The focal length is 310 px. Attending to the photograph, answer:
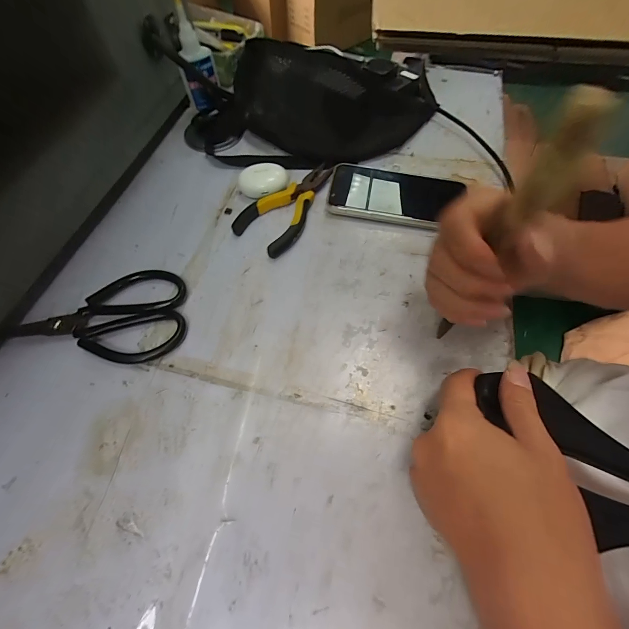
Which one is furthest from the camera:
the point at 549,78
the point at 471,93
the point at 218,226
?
the point at 549,78

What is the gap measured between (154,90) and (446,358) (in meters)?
0.471

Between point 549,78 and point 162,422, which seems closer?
point 162,422

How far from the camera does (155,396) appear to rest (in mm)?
272

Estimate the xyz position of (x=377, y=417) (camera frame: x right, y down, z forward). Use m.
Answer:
(0.054, 0.088, 0.261)

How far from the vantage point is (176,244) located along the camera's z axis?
35.0 cm

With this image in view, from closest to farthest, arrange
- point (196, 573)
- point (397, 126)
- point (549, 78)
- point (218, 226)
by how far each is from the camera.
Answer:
point (196, 573)
point (218, 226)
point (397, 126)
point (549, 78)

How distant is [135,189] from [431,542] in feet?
1.574

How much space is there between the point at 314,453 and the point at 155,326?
0.195 metres

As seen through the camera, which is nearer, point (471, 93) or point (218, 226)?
point (218, 226)

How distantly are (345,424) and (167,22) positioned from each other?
53.8 cm

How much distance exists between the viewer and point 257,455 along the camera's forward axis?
24.8 cm

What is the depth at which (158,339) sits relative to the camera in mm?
296

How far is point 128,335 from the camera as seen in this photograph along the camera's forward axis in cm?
30.0

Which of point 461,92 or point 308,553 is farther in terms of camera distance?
point 461,92

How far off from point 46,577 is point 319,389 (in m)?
0.232

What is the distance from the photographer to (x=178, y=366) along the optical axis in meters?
0.284

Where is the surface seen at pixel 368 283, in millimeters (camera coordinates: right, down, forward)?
(56, -33, 324)

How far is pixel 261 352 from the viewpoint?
28.9cm

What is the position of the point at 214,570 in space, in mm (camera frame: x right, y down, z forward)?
(-70, 178, 215)

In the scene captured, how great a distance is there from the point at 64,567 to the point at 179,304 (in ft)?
0.709

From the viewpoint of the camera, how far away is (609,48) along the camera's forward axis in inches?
19.48

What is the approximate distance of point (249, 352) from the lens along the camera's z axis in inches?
11.42
